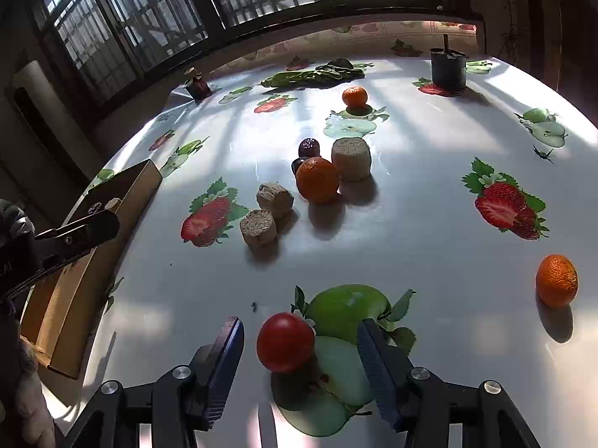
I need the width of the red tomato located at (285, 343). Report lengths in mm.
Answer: 27
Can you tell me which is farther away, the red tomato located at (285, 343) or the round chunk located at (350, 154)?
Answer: round chunk
